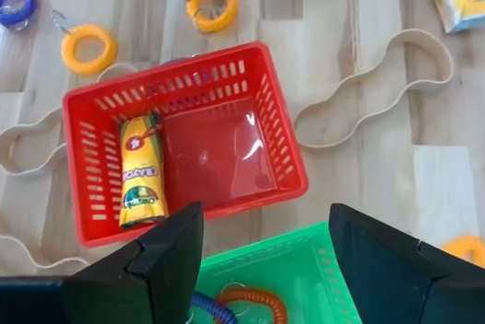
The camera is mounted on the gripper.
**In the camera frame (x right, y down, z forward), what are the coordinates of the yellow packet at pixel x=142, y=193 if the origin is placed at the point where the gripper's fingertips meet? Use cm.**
[-7.7, -0.1, 9.8]

